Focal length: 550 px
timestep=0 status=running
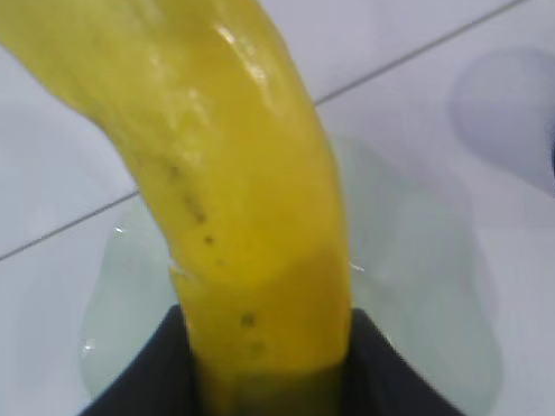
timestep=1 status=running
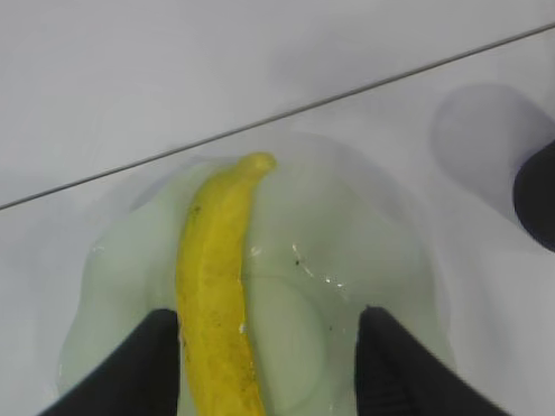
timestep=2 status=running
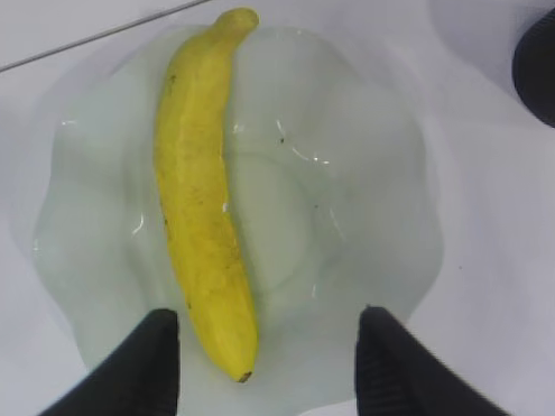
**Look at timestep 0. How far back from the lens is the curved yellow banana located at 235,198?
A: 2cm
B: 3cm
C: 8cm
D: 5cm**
C

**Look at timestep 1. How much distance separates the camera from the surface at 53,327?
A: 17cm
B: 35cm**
B

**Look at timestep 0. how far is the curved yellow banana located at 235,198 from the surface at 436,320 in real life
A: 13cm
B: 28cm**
B

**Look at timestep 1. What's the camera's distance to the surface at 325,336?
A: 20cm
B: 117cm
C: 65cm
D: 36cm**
D

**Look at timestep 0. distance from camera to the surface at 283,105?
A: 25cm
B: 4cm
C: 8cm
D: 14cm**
C

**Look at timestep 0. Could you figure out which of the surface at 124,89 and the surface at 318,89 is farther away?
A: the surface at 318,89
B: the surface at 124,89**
A

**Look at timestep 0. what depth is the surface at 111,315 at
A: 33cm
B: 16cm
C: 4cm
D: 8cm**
A

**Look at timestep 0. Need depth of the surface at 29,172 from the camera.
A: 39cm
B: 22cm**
A

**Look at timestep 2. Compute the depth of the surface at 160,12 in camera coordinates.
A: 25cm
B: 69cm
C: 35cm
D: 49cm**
C

